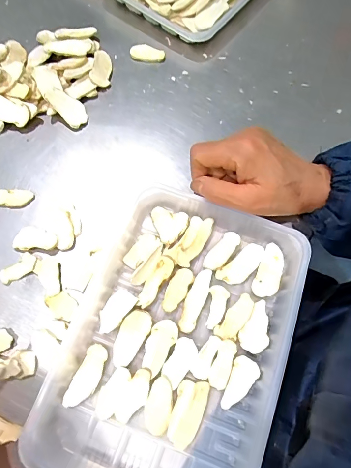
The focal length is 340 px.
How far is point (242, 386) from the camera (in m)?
0.260
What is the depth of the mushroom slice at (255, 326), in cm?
27.8
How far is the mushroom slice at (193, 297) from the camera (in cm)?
28.2
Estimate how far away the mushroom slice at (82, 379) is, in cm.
26.0
